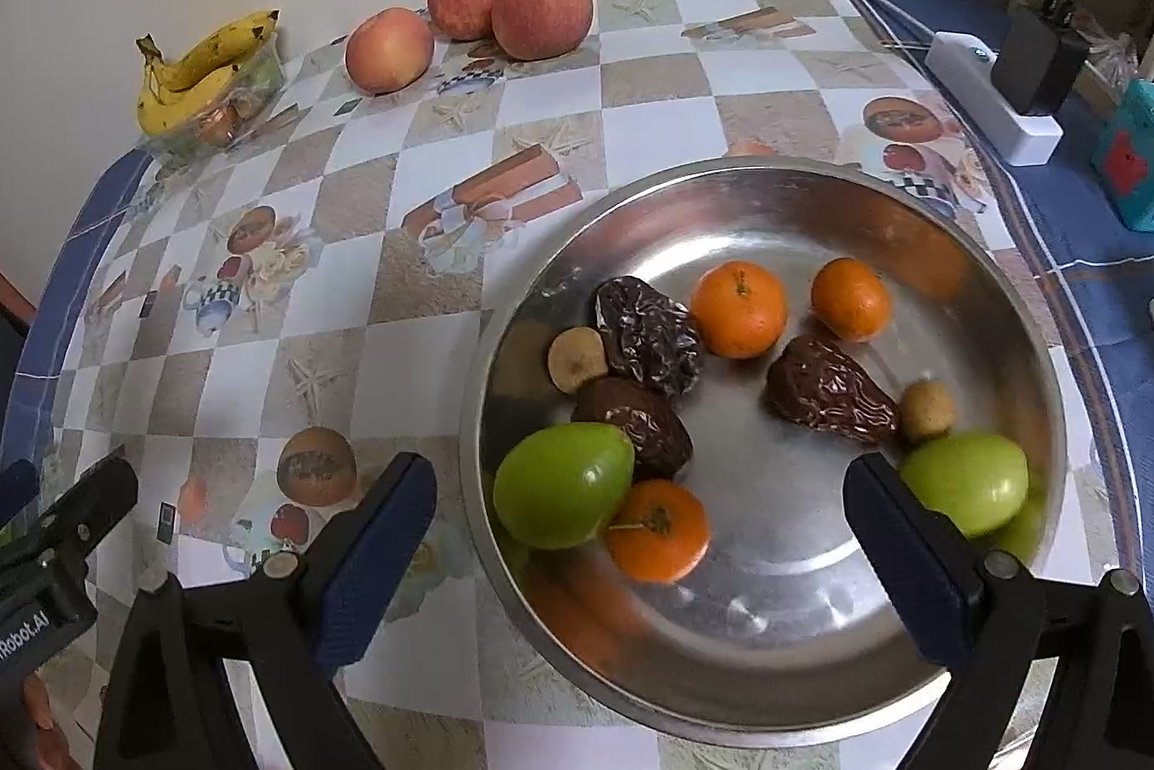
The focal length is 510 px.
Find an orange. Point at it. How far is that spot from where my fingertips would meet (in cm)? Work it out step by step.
Where the fingertips would meet: at (640, 456), depth: about 12.9 cm
Orange: at (737, 304), depth: about 19.3 cm
Ahead = object depth - fingertip depth = 19.3 - 12.9 = 6.4 cm
Right of the fingertips: about 3.8 cm
Down from the fingertips: about -4.1 cm
Distance = sqrt(ahead^2 + right^2 + down^2) = sqrt(6.4^2 + 3.8^2 + (-4.1)^2) = 8.5 cm
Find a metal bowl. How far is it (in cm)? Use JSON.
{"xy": [784, 642], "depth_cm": 15.6}
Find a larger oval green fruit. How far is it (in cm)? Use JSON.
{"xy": [566, 477], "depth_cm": 14.9}
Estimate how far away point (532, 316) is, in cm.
20.6
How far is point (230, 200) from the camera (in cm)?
31.8
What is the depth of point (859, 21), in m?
0.34
